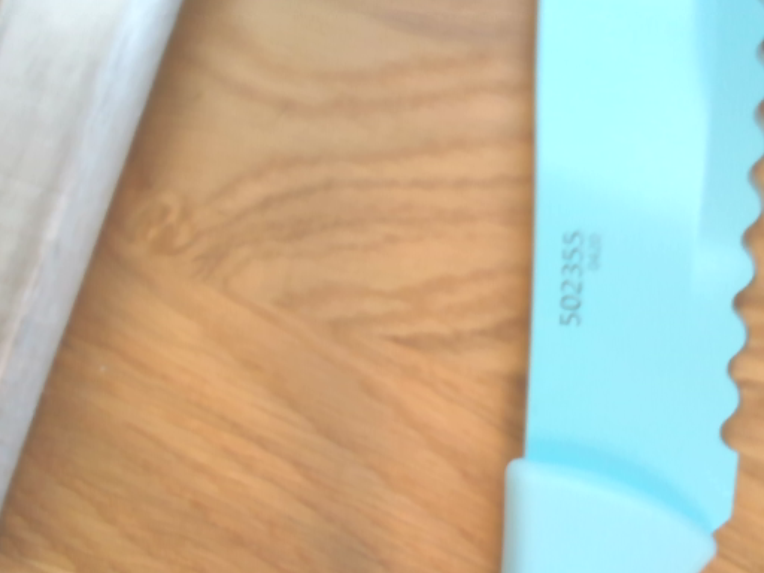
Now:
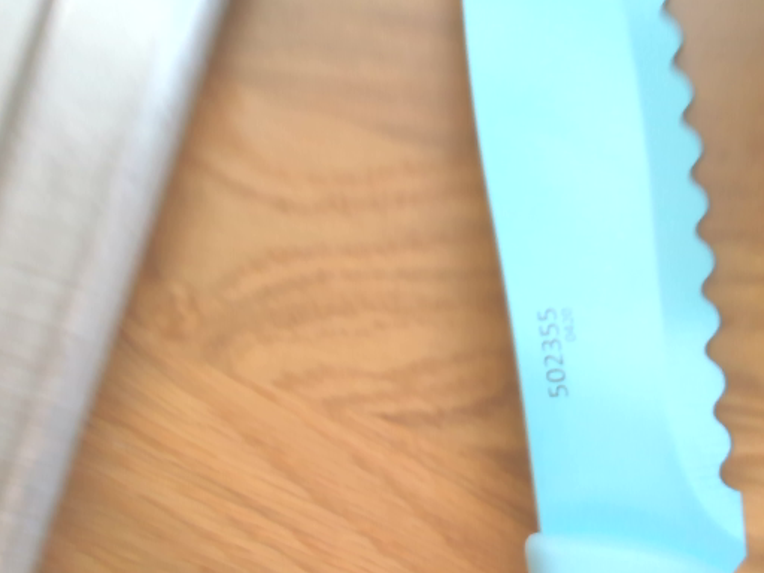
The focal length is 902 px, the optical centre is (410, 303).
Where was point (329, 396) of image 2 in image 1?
[334, 317]
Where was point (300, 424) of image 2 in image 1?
[303, 348]
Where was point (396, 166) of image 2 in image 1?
[409, 60]
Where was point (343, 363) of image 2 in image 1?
[350, 281]
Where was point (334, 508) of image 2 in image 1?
[340, 439]
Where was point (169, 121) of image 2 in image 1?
[156, 2]
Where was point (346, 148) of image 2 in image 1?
[355, 40]
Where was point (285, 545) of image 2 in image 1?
[286, 480]
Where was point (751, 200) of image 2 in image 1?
out of view
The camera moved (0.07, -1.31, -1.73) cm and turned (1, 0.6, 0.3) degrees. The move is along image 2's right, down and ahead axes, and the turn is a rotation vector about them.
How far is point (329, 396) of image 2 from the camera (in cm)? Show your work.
Match in image 1: (334, 317)
Lens distortion: small
Corrected for the turn = (334, 317) rotated by (-1, -0.6, -0.3) degrees = (325, 333)
Parallax in y = 333 - 396 = -63 px
Pixels from centre = 333 - 303 = 30 px
Depth = (focal length * move down - pixels from centre * move ahead) / parallax = (902 * (-1.31) - 30 * (-1.73)) / (-63) = (-1181.62 - (-51.9)) / (-63) = -1129.72 / (-63) = 17.9 cm
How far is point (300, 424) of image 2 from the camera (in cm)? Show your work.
Match in image 1: (303, 348)
Lens distortion: small
Corrected for the turn = (303, 348) rotated by (-1, -0.6, -0.3) degrees = (294, 364)
Parallax in y = 364 - 424 = -60 px
Pixels from centre = 364 - 303 = 61 px
Depth = (focal length * move down - pixels from centre * move ahead) / parallax = (902 * (-1.31) - 61 * (-1.73)) / (-60) = (-1181.62 - (-105.53)) / (-60) = -1076.09 / (-60) = 17.9 cm
